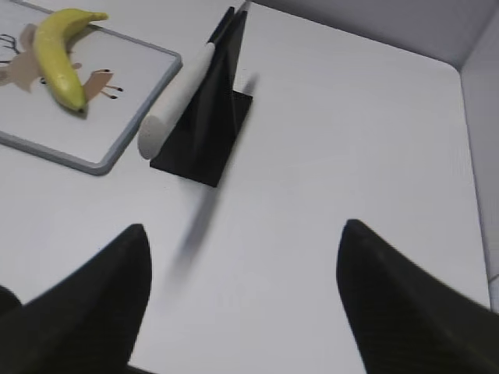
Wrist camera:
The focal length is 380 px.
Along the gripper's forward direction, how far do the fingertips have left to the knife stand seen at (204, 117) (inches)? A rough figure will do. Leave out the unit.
10
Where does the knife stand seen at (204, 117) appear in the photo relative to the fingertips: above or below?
above
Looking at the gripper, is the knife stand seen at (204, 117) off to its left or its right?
left
